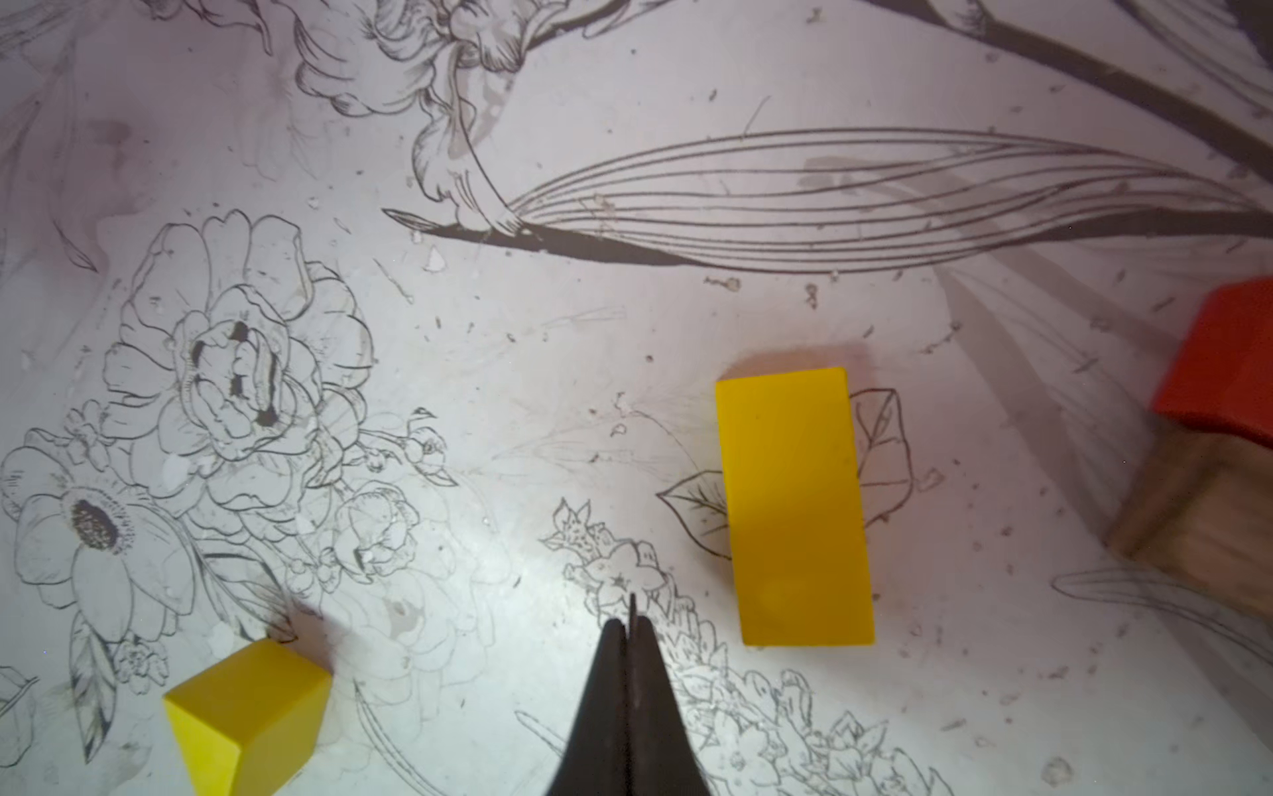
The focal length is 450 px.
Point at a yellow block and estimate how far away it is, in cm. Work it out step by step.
Position in the image: (793, 495)
Edge pixels: (729, 518), (861, 504)
Apparent span = sqrt((861 - 729)^2 + (518 - 504)^2) = 133 px
Physical span ≈ 3.0 cm
Depth = focal length * physical span / apparent span = 450 * 3.0 / 133 = 10.2 cm
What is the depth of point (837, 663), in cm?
11.8
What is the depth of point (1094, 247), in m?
0.107
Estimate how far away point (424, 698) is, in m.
0.141
